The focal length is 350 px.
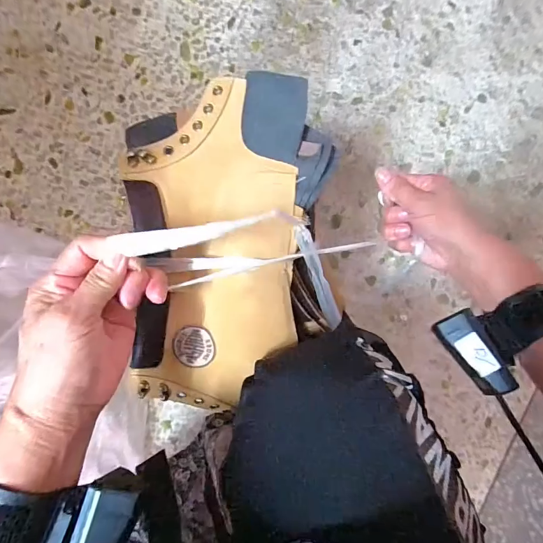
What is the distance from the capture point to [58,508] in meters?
0.207

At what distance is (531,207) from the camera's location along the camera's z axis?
1.800 feet

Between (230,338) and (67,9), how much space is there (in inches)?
20.48

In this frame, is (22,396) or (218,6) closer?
(22,396)

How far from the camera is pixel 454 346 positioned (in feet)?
0.968

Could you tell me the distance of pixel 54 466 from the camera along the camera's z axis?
0.209 m

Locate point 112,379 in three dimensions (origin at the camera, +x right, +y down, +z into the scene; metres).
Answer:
(-0.109, 0.074, 0.243)

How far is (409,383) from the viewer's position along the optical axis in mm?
248

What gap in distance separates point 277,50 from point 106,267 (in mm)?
439

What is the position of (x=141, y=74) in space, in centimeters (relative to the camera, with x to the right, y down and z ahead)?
(-18.4, -27.8, 50.2)

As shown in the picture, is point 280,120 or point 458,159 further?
point 458,159

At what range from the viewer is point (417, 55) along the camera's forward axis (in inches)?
20.48

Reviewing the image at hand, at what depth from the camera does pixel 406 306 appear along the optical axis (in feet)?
1.833

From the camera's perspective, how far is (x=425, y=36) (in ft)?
1.702

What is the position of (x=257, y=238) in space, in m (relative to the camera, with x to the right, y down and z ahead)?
(-0.012, -0.027, 0.289)

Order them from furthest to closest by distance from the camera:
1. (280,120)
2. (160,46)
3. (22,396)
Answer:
(160,46)
(280,120)
(22,396)

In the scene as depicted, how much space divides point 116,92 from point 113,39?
70mm

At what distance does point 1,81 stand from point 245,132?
43.0 centimetres

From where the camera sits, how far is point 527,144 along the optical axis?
53.2 centimetres

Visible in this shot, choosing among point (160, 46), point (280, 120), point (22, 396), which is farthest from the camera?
point (160, 46)

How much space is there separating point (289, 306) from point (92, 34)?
485 millimetres

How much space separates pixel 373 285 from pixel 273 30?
400 mm

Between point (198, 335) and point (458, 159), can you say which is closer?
point (198, 335)
